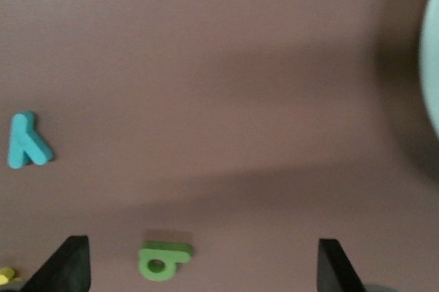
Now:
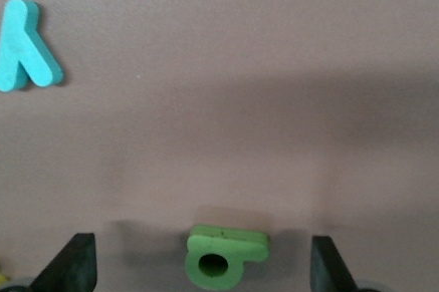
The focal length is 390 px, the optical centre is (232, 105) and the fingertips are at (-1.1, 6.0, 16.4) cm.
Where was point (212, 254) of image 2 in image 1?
[155, 259]
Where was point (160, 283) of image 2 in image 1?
[125, 277]
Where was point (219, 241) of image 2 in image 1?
[159, 251]
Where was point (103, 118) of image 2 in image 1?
[81, 180]
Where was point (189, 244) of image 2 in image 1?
[140, 254]
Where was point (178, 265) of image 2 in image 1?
[135, 265]
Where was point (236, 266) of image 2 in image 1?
[171, 266]
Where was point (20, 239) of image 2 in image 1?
[31, 255]
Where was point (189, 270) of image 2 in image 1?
[141, 269]
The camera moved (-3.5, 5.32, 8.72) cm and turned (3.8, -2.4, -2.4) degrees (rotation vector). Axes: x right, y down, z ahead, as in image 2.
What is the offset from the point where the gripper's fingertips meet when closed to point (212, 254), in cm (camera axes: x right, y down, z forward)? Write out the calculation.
Same point in image 1: (155, 259)
Lens distortion: small
Without the rotation = (155, 259) rotated by (-3.8, 2.4, 2.4) degrees = (163, 285)
Shift in x = 163 - 212 = -49 px
Pixels from centre = 163 - 232 = -69 px
Depth = (focal length * move right - pixels from centre * move ahead) / shift = (390 * (-3.5) - (-69) * 8.72) / (-49) = (-1365 - (-601.68)) / (-49) = -763.32 / (-49) = 15.6 cm
Right of the camera = (x - centre x) * depth / focal length = (212 - 232) * 15.6 / 390 = -0.8 cm
Down from the camera = (y - centre y) * depth / focal length = (254 - 105) * 15.6 / 390 = 6.0 cm
From the fingertips = (right, down, depth) - fingertips = (-0.8, 6.0, 15.6) - (-1.1, 6.0, 16.4) = (0.3, 0.0, -0.8) cm
Would closing now pinch that exact spot? yes
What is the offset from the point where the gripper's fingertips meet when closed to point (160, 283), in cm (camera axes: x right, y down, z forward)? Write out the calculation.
Same point in image 1: (125, 277)
Lens distortion: small
Without the rotation = (125, 277) rotated by (-3.8, 2.4, 2.4) degrees = (132, 302)
Shift in x = 132 - 160 = -28 px
Pixels from centre = 132 - 232 = -100 px
Depth = (focal length * move right - pixels from centre * move ahead) / shift = (390 * (-3.5) - (-100) * 8.72) / (-28) = (-1365 - (-872)) / (-28) = -493 / (-28) = 17.6 cm
Right of the camera = (x - centre x) * depth / focal length = (160 - 232) * 17.6 / 390 = -3.2 cm
Down from the camera = (y - centre y) * depth / focal length = (283 - 105) * 17.6 / 390 = 8.0 cm
From the fingertips = (right, down, depth) - fingertips = (-3.2, 8.0, 17.6) - (-1.1, 6.0, 16.4) = (-2.1, 2.0, 1.2) cm
Would closing now pinch that exact spot? no
